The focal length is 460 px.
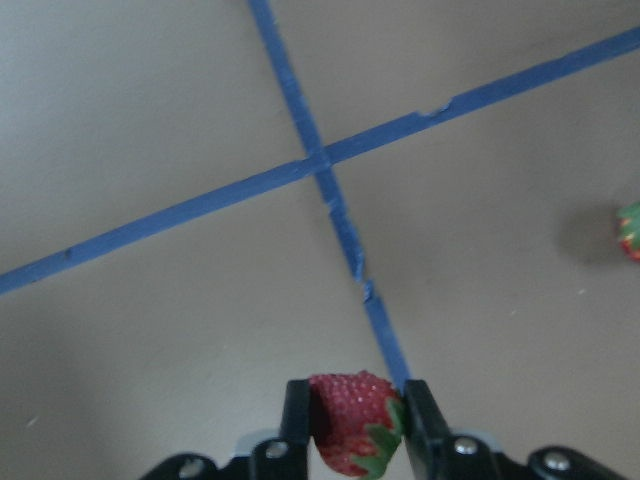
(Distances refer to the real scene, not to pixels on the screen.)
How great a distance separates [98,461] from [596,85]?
30.9cm

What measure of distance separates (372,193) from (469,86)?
69 millimetres

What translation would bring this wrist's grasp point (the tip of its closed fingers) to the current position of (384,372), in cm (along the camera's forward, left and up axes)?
(6.7, -1.9, -0.6)

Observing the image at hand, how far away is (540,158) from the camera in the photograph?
0.222 meters

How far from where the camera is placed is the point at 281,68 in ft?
0.752

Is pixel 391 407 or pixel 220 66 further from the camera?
pixel 220 66

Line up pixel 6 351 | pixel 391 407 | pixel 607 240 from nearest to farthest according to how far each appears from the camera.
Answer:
1. pixel 391 407
2. pixel 607 240
3. pixel 6 351

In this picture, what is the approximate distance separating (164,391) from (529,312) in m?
0.184

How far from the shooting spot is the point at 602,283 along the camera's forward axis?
221 mm

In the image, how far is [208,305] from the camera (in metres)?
0.233

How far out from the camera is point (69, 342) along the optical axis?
238 millimetres

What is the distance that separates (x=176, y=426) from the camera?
0.769 ft

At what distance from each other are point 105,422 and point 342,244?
0.152m

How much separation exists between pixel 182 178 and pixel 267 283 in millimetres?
68

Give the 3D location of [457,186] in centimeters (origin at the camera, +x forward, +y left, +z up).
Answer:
(22.5, -6.6, 2.7)

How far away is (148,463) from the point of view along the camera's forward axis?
236 millimetres

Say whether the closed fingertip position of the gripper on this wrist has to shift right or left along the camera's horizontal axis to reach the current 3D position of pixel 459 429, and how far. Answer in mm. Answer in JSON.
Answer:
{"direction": "right", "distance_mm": 55}

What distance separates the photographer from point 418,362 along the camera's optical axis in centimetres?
22.7

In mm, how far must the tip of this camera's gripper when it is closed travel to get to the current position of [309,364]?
71

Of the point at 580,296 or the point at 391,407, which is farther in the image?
the point at 580,296

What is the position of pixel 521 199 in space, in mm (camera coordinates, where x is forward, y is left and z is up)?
(223, -96, 20)

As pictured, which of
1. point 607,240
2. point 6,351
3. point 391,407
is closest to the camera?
point 391,407

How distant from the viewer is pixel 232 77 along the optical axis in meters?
0.231

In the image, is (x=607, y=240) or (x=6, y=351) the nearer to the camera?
(x=607, y=240)

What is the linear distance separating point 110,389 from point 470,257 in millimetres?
192

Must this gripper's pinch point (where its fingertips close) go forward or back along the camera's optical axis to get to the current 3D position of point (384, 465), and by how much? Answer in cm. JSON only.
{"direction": "back", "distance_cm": 2.7}

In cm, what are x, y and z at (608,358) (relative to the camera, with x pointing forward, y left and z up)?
(22.1, -13.7, -5.6)
